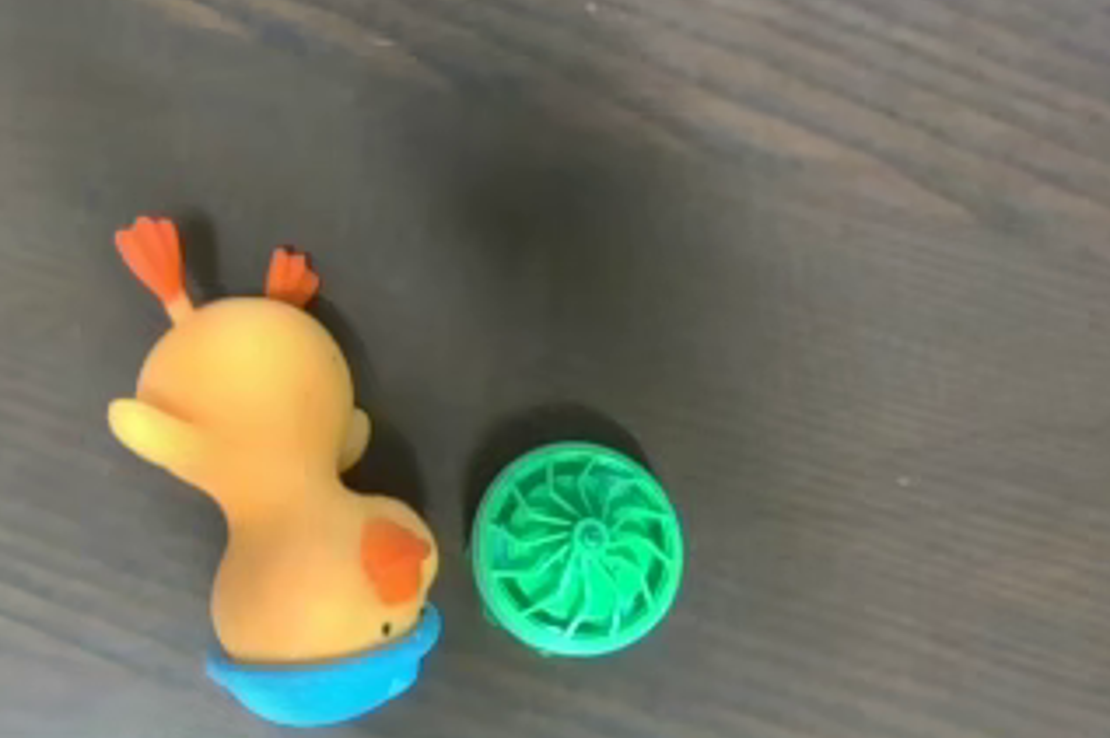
Is a gripper opening of 90 mm wide enough to fit around the green ball?
Answer:
yes
Given that the green ball won't move, must the orange rubber duck go left or right to reach it?
Answer:
right
The orange rubber duck remains still. In the picture, must the green ball travel down or up to get to it?
Answer:
up
